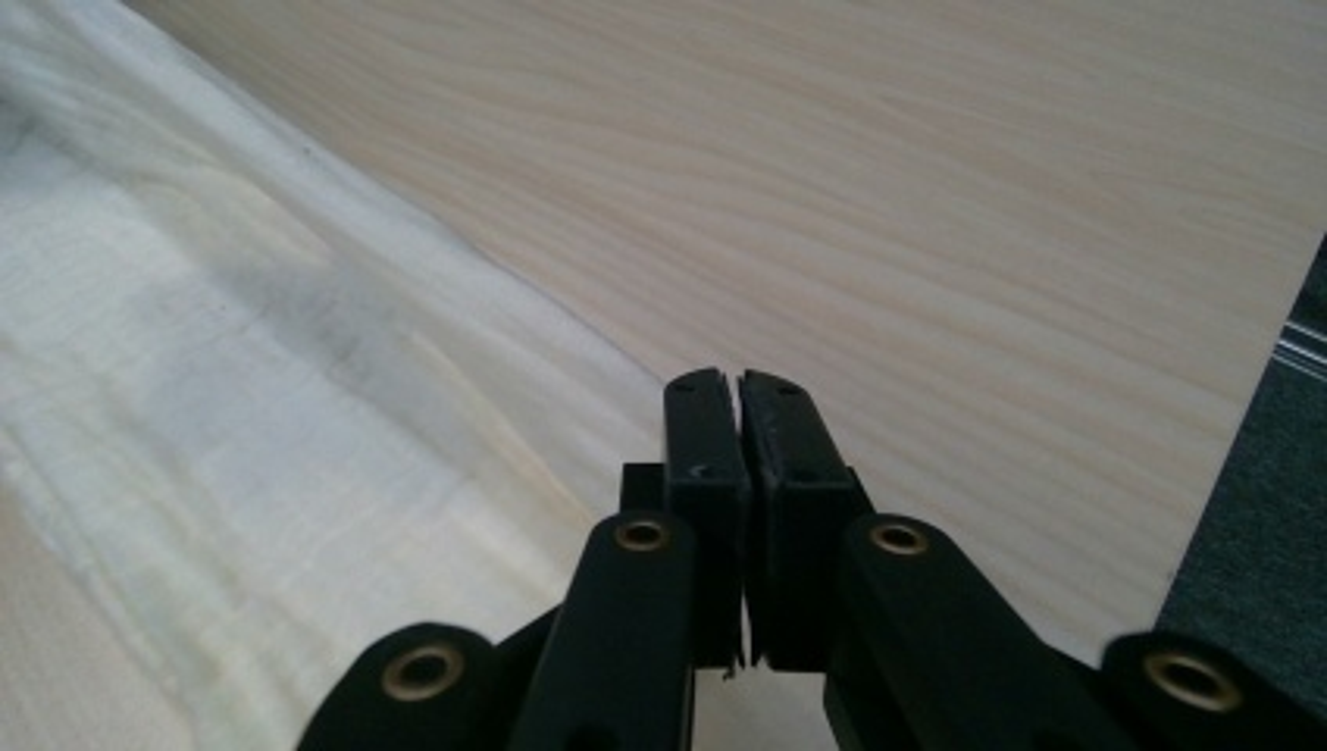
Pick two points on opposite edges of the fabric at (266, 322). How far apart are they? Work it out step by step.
Physical span ≈ 13.9 cm
Opposite edges: (85, 589), (365, 178)
Span in the image = √((365 − 85)² + (589 − 178)²) = 497 px
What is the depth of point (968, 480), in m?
0.15
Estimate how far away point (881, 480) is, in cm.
15.4
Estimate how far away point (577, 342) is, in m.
0.18
